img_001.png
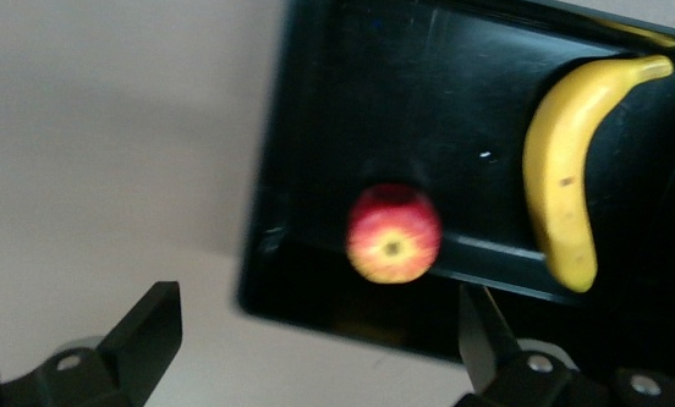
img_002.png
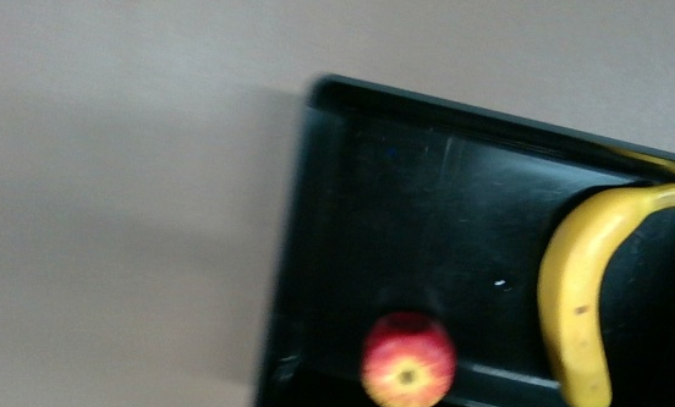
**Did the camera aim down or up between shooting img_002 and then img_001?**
down

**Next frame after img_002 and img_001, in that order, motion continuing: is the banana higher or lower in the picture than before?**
higher

